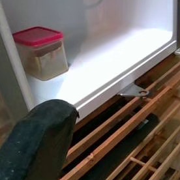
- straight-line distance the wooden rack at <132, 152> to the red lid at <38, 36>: 26 cm.
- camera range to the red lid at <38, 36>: 45 cm.
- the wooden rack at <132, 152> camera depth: 48 cm.
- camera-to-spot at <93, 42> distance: 59 cm.
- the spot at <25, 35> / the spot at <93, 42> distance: 17 cm.
